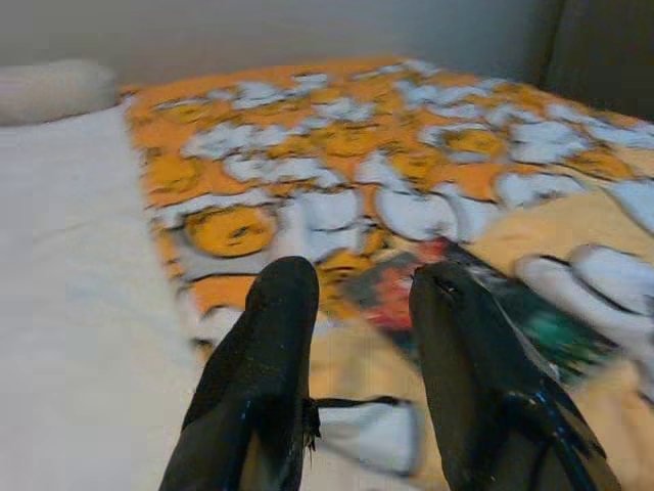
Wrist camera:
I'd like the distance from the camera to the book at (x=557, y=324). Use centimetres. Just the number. 34.6
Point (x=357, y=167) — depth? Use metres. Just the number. 0.660
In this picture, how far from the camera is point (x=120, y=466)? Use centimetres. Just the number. 30.9
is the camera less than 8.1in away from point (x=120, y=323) no
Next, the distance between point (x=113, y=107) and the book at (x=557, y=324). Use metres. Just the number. 1.033
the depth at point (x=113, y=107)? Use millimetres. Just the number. 1002
